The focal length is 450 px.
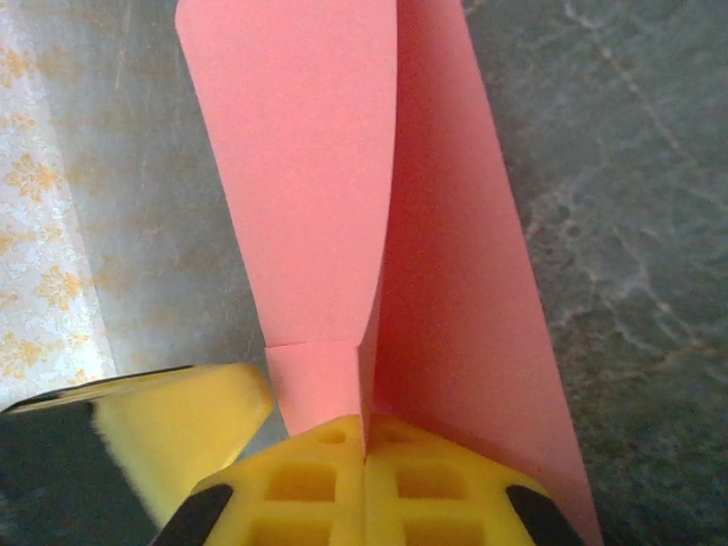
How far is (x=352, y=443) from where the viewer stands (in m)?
0.077

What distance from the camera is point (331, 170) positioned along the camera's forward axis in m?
0.094

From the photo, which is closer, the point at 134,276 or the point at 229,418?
the point at 229,418

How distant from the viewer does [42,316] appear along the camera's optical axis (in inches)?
22.07

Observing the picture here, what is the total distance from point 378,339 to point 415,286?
0.68 inches

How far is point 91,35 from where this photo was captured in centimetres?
25.3

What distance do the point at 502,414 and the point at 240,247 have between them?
101 mm

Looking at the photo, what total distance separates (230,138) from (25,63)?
2.028 ft

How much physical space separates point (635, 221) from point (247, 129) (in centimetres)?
10.1

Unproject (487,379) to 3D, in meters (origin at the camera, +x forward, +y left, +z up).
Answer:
(0.072, -0.019, -0.018)

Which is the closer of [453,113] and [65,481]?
[453,113]

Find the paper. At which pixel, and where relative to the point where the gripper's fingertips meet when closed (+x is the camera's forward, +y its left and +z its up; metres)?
(307, 170), offset (0.009, 0.014, 0.058)

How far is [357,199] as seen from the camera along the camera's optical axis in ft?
0.294

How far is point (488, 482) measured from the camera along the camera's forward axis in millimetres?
64

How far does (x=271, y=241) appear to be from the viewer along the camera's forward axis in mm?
125

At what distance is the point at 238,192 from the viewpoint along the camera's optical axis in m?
0.136

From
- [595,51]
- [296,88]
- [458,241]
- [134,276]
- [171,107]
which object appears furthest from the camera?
[134,276]

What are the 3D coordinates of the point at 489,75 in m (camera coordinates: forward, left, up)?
(0.061, -0.017, 0.027)
